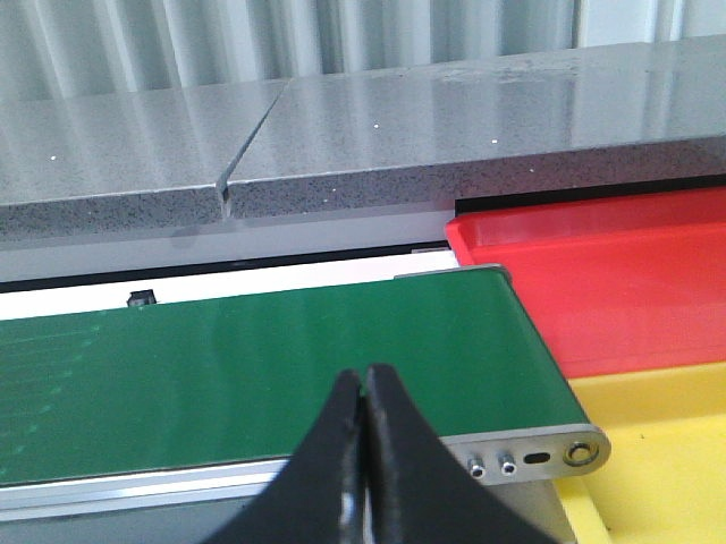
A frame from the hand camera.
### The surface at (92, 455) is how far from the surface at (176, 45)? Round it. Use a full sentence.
A straight line from the surface at (176, 45) to the surface at (92, 455) would be 96 cm long.

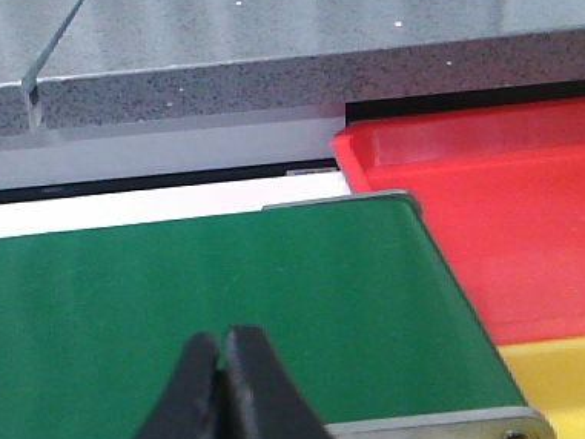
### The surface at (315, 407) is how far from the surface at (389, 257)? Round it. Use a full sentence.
A straight line from the surface at (389, 257) to the surface at (315, 407) would be 10 cm long.

